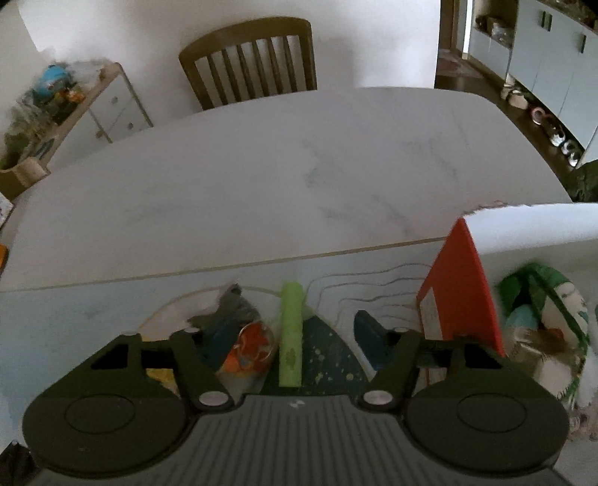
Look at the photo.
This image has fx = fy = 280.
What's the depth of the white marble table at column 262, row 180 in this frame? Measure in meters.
0.301 meters
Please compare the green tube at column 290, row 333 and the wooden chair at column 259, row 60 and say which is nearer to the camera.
The green tube
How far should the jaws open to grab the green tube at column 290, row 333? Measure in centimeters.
1.7 centimeters
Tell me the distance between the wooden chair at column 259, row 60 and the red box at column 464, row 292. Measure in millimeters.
987 millimeters
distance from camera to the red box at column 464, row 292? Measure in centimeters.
12.1 centimeters
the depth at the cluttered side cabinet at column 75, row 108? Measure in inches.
25.0 inches
